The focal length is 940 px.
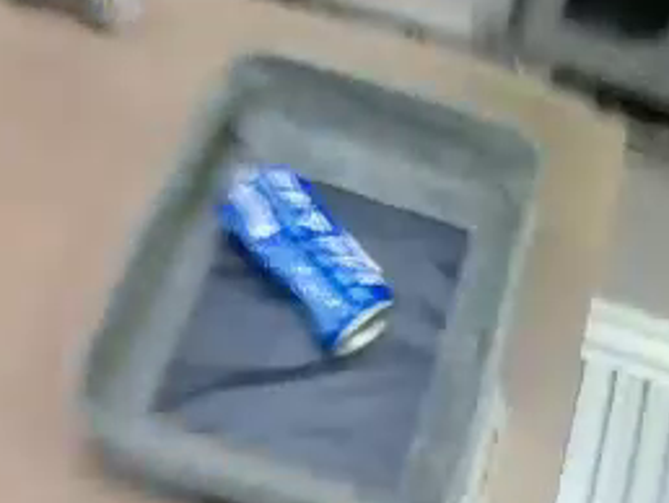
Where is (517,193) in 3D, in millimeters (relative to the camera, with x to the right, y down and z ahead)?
(123, -41, 631)

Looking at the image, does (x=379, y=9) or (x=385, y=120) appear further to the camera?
(x=379, y=9)

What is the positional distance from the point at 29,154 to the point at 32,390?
0.183 metres

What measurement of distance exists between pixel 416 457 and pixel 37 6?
47.1 cm

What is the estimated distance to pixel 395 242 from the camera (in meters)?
0.644

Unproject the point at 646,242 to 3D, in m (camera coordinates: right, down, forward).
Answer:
(0.589, -0.025, 1.718)

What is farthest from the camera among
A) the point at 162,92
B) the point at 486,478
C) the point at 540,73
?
the point at 540,73

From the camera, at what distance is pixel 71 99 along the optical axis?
2.269ft

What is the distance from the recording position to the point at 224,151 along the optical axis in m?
0.654

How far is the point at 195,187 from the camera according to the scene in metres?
0.632

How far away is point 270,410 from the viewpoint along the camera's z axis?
575 millimetres

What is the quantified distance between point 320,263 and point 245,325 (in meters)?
0.066

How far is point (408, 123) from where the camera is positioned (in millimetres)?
632

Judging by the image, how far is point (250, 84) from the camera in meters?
0.637

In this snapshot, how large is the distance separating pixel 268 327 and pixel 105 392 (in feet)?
0.373

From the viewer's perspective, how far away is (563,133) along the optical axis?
71.5 centimetres

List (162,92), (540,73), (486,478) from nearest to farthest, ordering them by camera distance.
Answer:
(486,478) → (162,92) → (540,73)

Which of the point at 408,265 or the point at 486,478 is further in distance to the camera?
the point at 408,265

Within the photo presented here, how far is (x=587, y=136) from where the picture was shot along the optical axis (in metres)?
0.718

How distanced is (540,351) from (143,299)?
26.3 centimetres

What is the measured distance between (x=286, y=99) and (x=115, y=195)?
13.6cm

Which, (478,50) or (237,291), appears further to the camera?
(478,50)

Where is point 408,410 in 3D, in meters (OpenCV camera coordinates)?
(0.046, 0.099, 0.582)
